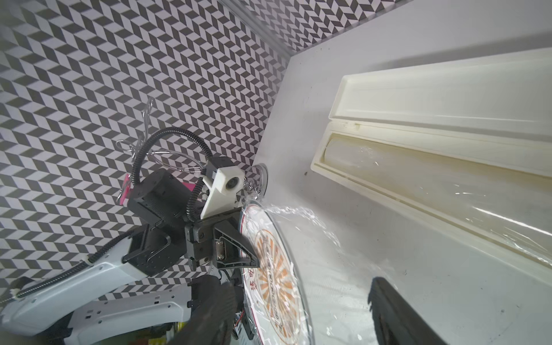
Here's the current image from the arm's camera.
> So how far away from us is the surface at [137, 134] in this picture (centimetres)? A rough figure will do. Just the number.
56
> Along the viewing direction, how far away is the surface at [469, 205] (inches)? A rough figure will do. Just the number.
8
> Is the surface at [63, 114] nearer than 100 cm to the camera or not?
yes
